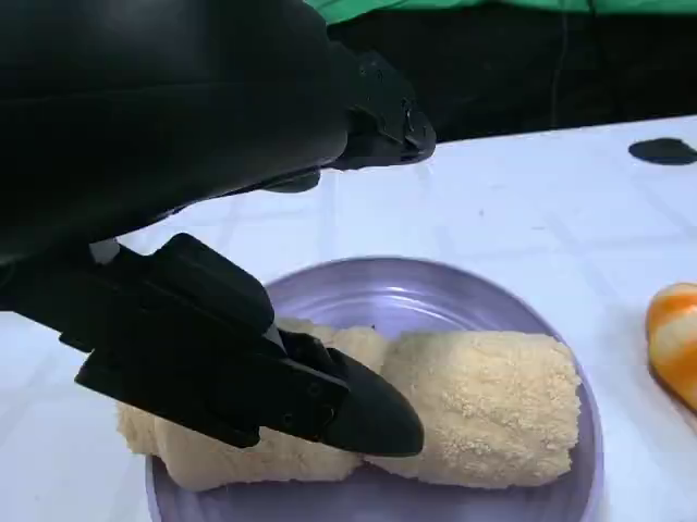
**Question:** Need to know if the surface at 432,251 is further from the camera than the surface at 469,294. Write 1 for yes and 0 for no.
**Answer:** 1

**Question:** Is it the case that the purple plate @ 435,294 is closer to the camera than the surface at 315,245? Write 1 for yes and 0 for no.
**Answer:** 1

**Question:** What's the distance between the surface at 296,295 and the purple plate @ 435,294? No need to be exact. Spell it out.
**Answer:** nine centimetres

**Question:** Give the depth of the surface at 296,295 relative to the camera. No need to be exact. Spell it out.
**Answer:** twenty-seven centimetres

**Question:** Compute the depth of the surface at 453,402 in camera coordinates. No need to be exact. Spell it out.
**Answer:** sixteen centimetres

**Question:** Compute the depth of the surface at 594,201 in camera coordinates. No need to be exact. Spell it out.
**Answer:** thirty-three centimetres

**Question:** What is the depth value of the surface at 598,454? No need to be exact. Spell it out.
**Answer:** sixteen centimetres

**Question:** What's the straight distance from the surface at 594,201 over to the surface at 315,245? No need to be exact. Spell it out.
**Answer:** twenty-two centimetres

